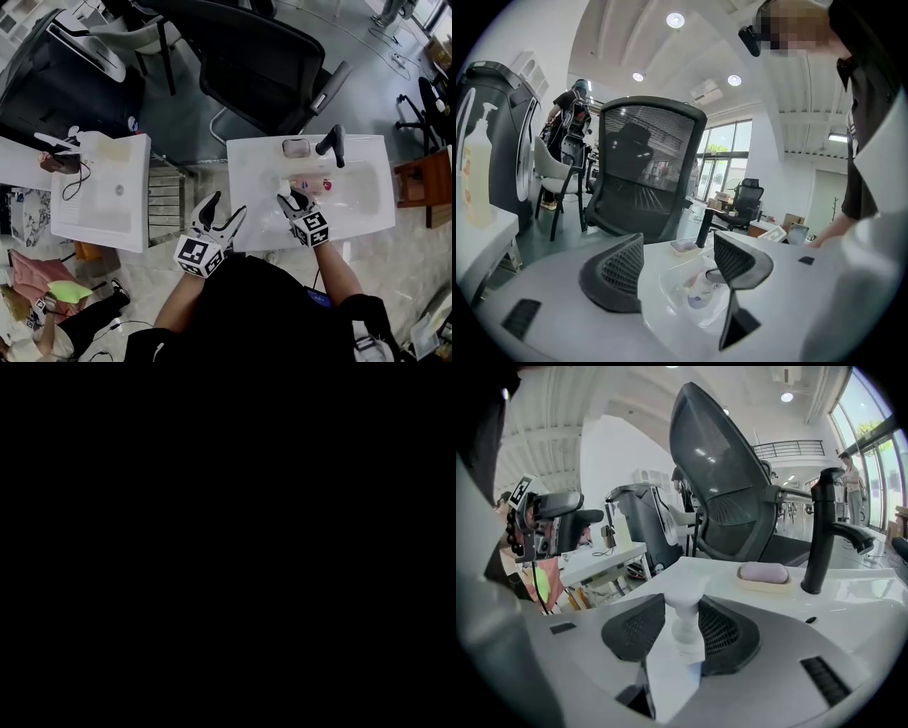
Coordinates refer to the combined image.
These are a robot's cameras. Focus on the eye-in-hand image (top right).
How far is point (695, 244) from me, looking through this camera? I need it in meters.
Answer: 0.38 meters.
distance from camera to point (711, 106)? I need it in meters.
Answer: 4.92 meters.
Now determine: point (658, 89) or point (649, 176), which is farther from the camera?
Answer: Point (658, 89).
Report the point-to-point distance between point (728, 183) and point (711, 106). I need it in meters.
Answer: 4.15 meters.
How far does the camera sit from point (704, 197)? I need it in meters.
Answer: 5.12 meters.
If I drew a straight line from point (745, 143) to point (704, 197), how long would it be? I need it in meters.
Answer: 3.12 meters.
Estimate the distance that separates point (649, 176) and point (695, 244). I need it in meters.
Answer: 0.33 meters.
